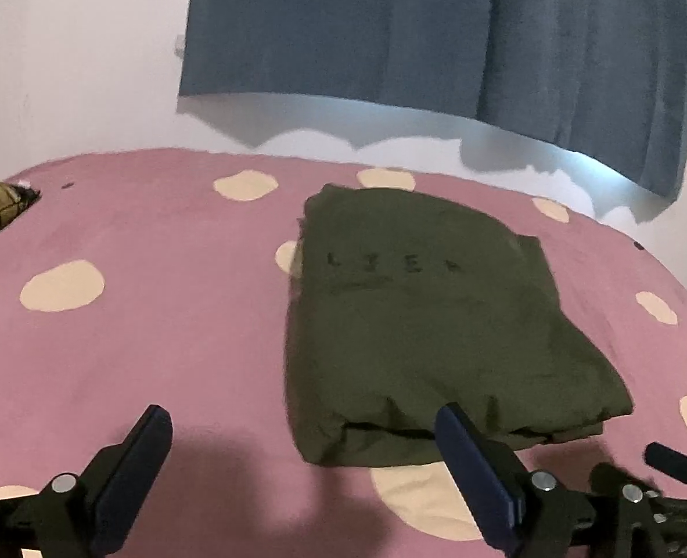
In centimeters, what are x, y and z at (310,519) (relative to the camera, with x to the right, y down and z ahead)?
(-1.4, 12.6, 15.6)

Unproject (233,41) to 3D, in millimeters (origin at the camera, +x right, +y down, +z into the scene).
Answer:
(-216, -522, 620)

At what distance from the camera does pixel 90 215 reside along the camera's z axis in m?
0.420

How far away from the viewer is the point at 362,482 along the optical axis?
17.9 centimetres

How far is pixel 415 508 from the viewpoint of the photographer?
0.167 metres

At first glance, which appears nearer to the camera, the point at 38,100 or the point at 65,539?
the point at 65,539

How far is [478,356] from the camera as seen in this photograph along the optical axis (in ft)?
0.719

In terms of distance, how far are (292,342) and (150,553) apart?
0.590ft

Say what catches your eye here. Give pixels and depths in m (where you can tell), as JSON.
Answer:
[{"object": "olive-green garment", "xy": [423, 324], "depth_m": 0.236}, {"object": "bed", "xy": [162, 341], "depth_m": 0.249}, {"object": "blue curtain", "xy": [446, 22]}]

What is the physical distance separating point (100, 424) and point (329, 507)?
0.502 feet

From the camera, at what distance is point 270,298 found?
318 millimetres

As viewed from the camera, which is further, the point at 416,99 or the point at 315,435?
the point at 416,99

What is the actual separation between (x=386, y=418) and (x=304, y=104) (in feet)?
2.592

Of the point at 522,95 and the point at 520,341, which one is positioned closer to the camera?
the point at 520,341

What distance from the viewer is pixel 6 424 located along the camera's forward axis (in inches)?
5.68

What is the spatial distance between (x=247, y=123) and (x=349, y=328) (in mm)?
750

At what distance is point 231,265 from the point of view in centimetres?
35.6

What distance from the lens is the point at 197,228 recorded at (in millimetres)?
415
